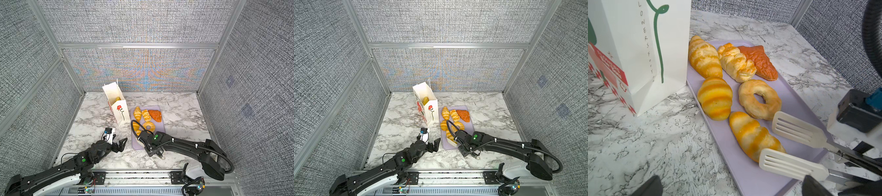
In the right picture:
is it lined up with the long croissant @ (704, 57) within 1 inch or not no
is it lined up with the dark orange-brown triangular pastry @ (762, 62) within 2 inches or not no
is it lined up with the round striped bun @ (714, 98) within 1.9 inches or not yes
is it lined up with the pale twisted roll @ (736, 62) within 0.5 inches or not no
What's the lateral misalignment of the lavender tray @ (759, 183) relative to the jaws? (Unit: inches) 1.9 inches right
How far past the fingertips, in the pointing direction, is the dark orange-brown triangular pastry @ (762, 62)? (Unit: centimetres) 32.2 centimetres
